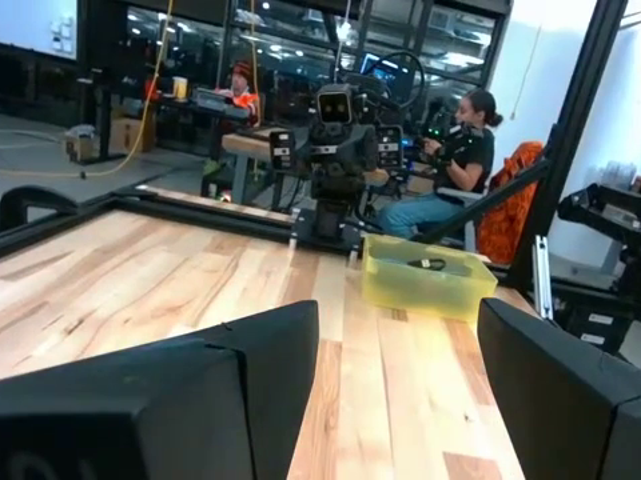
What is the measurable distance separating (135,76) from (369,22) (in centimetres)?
233.3

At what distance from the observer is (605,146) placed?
3807 mm

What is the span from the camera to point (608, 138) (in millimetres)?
3788

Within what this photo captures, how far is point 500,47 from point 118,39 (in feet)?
11.779

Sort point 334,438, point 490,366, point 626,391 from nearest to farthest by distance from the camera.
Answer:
point 626,391, point 490,366, point 334,438

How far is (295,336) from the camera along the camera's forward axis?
0.086m

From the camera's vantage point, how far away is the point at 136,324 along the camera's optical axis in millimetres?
453

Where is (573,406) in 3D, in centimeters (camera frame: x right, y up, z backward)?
(3.8, -2.5, -6.1)

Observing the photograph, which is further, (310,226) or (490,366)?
(310,226)

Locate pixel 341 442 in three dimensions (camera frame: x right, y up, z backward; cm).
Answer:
(1.7, -16.2, -34.3)

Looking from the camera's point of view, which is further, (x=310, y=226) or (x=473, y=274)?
(x=310, y=226)

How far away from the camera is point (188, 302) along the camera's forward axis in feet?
1.698

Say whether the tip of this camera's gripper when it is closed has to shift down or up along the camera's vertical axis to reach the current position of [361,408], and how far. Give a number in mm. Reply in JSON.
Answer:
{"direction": "down", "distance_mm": 132}

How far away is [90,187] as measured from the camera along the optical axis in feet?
11.963

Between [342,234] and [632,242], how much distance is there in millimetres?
488

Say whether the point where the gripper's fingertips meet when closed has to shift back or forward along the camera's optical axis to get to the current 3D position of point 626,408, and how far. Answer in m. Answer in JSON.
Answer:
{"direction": "back", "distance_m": 0.056}

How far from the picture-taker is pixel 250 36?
431.5cm

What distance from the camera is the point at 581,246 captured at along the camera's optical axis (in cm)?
415.4

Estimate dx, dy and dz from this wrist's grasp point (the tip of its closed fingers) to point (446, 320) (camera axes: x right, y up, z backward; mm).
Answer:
(158, -93, -485)

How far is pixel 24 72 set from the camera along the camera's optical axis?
15.566ft

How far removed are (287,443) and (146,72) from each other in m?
4.548

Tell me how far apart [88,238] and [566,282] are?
0.828 meters

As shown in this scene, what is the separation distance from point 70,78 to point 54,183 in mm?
1753

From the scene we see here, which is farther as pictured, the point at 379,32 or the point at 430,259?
the point at 379,32

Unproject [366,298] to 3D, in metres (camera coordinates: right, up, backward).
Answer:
(0.066, -0.081, -0.602)

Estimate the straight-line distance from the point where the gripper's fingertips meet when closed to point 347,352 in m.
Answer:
0.377

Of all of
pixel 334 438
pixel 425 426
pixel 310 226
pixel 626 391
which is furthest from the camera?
pixel 310 226
